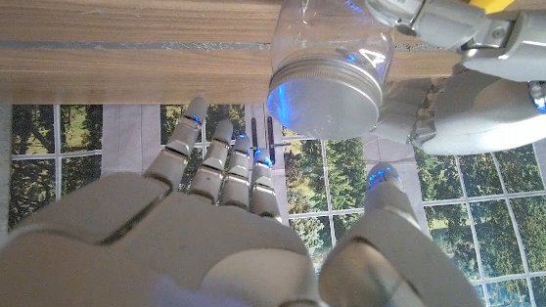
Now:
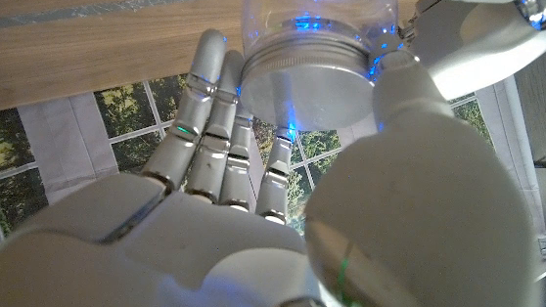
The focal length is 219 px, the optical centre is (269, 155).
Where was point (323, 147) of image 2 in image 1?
[352, 202]
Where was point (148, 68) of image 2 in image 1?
[207, 95]
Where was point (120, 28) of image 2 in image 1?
[193, 61]
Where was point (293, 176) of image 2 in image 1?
[314, 223]
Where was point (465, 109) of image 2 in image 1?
[527, 202]
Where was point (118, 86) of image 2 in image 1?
[180, 104]
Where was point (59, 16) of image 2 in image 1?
[152, 46]
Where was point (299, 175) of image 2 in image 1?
[322, 224]
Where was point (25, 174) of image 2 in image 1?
[91, 158]
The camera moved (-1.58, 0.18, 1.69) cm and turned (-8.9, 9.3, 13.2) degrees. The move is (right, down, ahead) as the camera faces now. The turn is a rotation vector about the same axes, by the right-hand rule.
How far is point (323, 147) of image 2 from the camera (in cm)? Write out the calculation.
Match in image 1: (352, 202)
Lens distortion: small
With the camera's turn undone = (352, 202) rotated by (8.9, -9.3, -13.2) degrees = (317, 151)
Disparity in x = 317 - 323 = -6 px, too small to triangulate
Depth by eye: about 61.4 cm
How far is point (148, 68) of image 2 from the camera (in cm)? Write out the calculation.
Match in image 1: (207, 95)
Lens distortion: small, but non-square pixels can throw off triangulation
Depth by eye: about 46.1 cm
